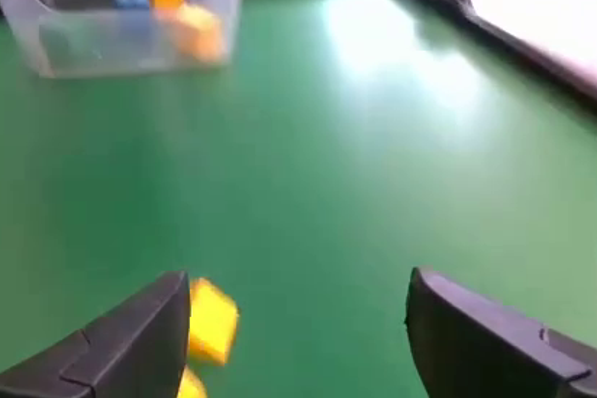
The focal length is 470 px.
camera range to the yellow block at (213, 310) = 24.8 centimetres
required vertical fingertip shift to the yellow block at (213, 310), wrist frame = down by 8.1 centimetres
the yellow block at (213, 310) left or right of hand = left
